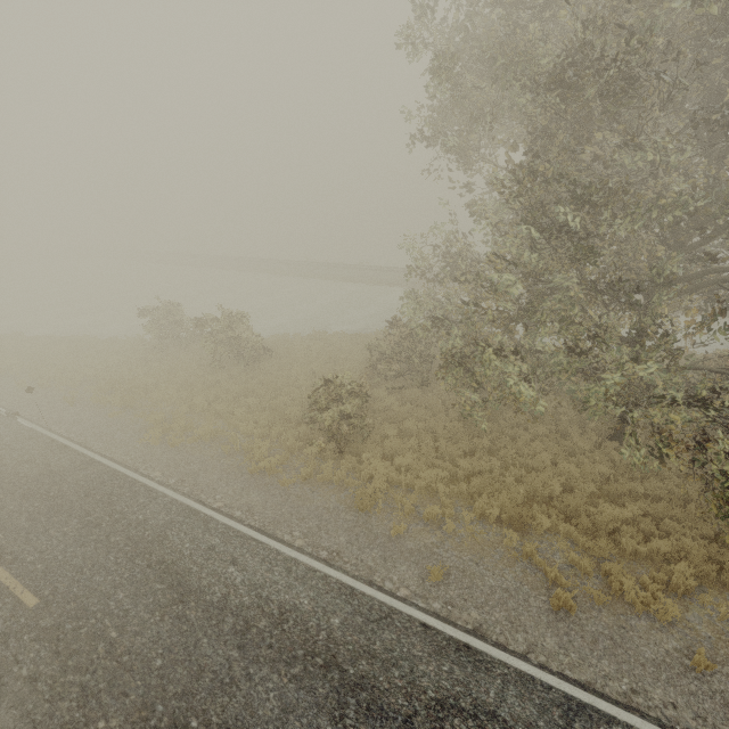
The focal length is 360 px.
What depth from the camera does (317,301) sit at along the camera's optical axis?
1282 inches

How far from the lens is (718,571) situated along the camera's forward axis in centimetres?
868

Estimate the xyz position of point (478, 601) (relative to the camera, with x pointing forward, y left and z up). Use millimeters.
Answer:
(8078, -2537, -5263)

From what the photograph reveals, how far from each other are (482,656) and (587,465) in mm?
6636

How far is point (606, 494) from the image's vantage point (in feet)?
35.9

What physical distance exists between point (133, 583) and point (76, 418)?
1026cm

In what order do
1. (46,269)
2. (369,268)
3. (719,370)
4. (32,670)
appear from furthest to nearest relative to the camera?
(46,269), (369,268), (719,370), (32,670)

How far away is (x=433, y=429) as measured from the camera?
13961 mm

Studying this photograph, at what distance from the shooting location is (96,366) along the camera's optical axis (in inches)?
783

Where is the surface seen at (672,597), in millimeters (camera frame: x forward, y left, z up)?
(8023, -6782, -5127)

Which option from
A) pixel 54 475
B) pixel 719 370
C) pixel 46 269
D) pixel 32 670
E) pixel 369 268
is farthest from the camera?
pixel 46 269

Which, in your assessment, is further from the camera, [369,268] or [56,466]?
[369,268]

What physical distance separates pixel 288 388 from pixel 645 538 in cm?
1335

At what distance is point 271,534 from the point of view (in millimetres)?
9820

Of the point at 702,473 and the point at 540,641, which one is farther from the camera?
the point at 702,473

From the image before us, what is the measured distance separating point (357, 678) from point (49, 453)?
13122mm

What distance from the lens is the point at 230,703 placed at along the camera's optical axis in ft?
21.0

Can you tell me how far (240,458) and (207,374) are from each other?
6740 mm

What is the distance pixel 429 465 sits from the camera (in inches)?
460

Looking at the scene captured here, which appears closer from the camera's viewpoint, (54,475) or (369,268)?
(54,475)

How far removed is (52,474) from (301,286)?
28857 mm
